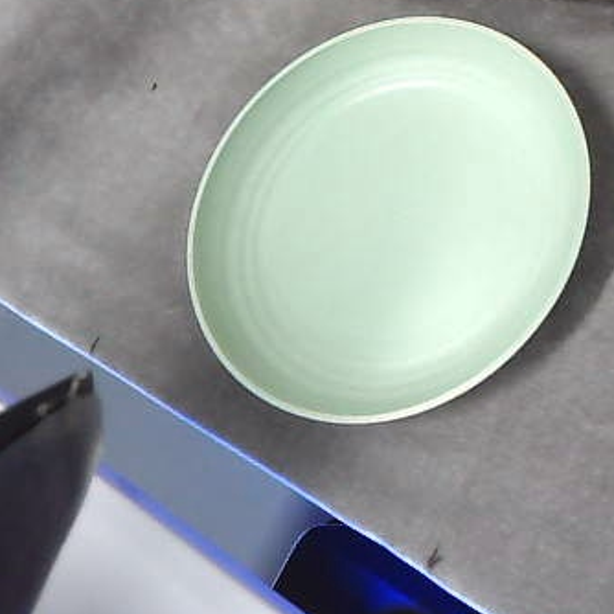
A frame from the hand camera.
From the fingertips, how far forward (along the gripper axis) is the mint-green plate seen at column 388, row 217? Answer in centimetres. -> 25.4
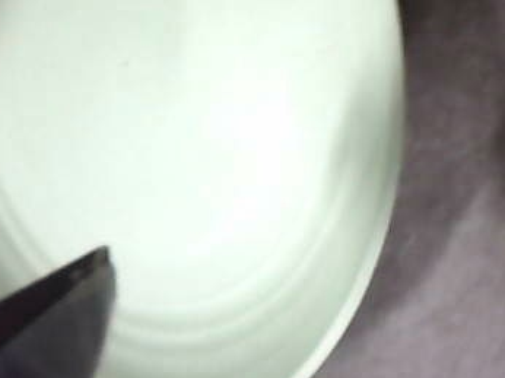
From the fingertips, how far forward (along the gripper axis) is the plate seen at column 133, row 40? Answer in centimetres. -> 7.3
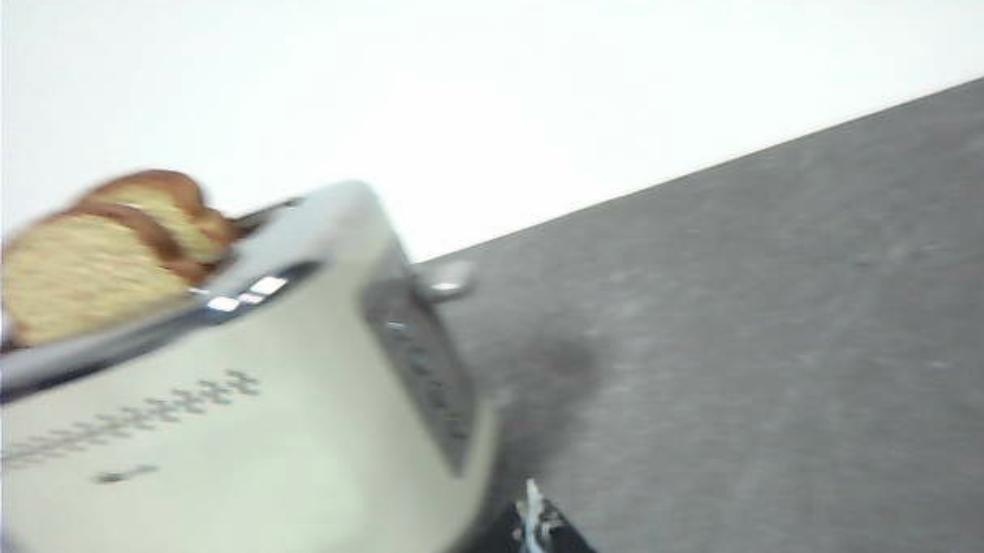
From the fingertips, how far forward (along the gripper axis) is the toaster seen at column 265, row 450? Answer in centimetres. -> 17.3
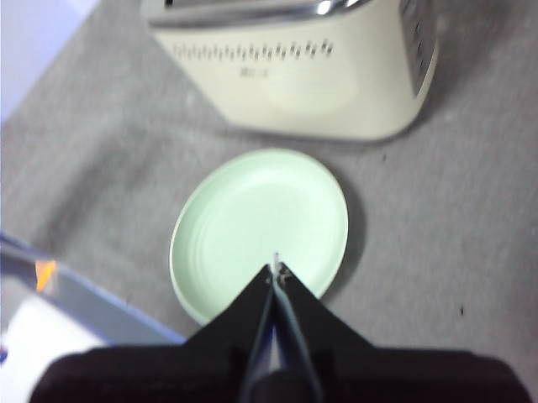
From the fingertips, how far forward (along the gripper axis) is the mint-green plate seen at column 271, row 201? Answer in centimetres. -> 27.1
